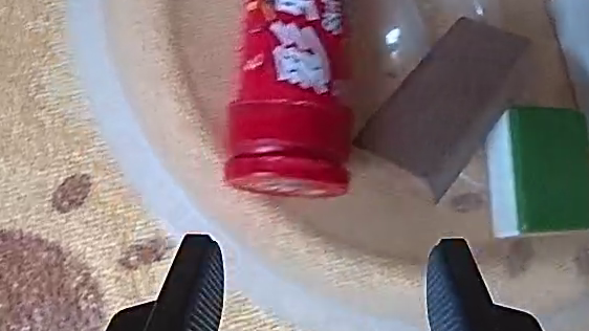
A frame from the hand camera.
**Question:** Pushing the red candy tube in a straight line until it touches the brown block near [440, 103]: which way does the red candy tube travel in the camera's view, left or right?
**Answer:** right

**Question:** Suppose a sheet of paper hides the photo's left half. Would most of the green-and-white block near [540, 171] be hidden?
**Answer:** no

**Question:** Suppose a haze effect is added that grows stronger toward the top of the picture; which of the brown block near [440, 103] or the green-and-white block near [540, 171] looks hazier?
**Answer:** the brown block

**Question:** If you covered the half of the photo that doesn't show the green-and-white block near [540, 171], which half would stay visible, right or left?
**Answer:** right

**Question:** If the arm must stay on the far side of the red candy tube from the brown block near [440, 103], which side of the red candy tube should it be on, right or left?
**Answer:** left

